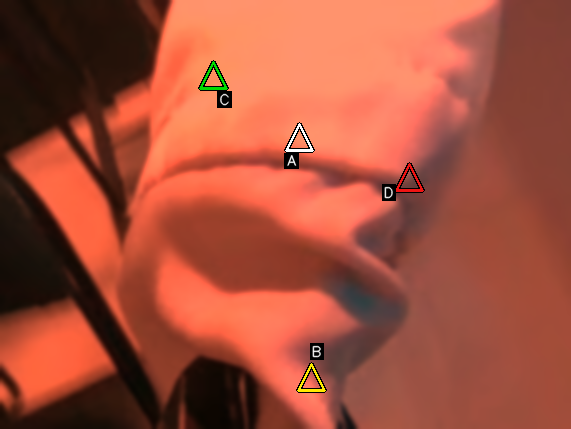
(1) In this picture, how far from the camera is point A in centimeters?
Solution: About 7.9 centimeters.
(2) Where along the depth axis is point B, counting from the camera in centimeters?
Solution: About 7.2 centimeters from the camera.
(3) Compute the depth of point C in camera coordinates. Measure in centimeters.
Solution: Approximately 9.6 centimeters.
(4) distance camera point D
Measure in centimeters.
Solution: It's roughly 7.9 centimeters from the lens.
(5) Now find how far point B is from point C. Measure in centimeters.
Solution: Estimated: 4.0 centimeters.
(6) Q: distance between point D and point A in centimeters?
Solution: Close to 1.1 centimeters.
